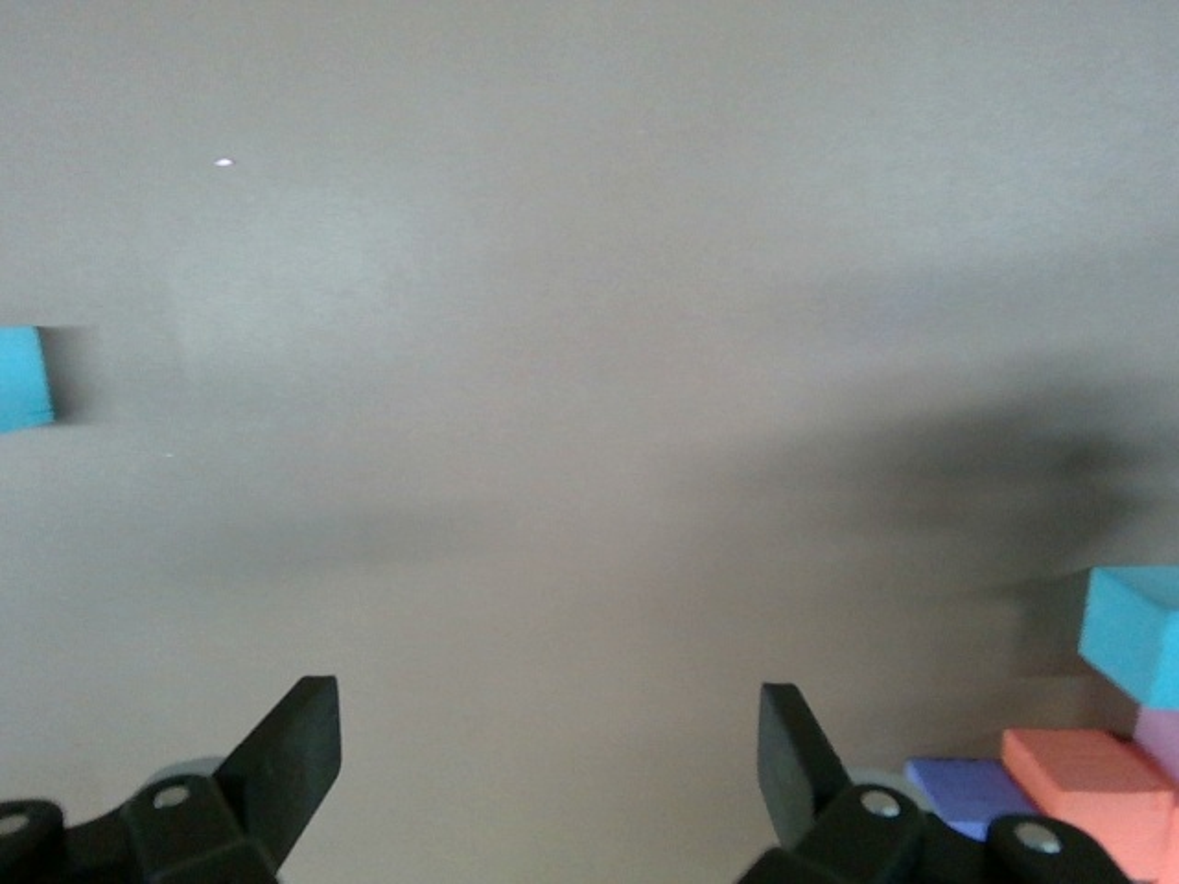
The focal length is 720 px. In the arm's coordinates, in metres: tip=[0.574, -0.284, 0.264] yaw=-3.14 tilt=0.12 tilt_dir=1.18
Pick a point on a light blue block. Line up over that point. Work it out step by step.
Light blue block: at (1132, 606)
Spot straight below the gripper: (599, 462)
Error right in the image ~ 0.300 m
Error up in the image ~ -0.077 m
Image right, in the arm's axes = (cos(yaw), sin(yaw)) = (cos(-3.14), sin(-3.14)) = (-1.000, -0.002)
Image up, in the arm's axes = (-sin(yaw), cos(yaw)) = (0.002, -1.000)
Move = error right * image right + error up * image up = 0.300 * (-1.000, -0.002) + (-0.077) * (0.002, -1.000) = (-0.300, 0.076) m
New position = tip + move = (0.574, -0.284) + (-0.300, 0.076) = (0.274, -0.208) m
Length of the move = sqrt((-0.300)**2 + 0.076**2) = 0.309 m
Lined up to begin with (within 0.02 m)? 0.309 >= 0.02, so no
